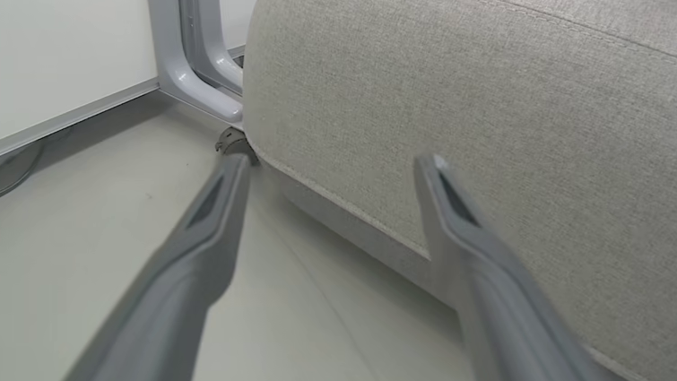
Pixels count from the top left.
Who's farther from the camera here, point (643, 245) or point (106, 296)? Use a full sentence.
From the camera's viewpoint, the farther of point (643, 245) and point (106, 296) is point (106, 296).
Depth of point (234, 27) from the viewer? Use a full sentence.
The camera sees point (234, 27) at a depth of 73.1 centimeters.
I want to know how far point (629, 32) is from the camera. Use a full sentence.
The camera is separated from point (629, 32) by 24.7 centimeters.
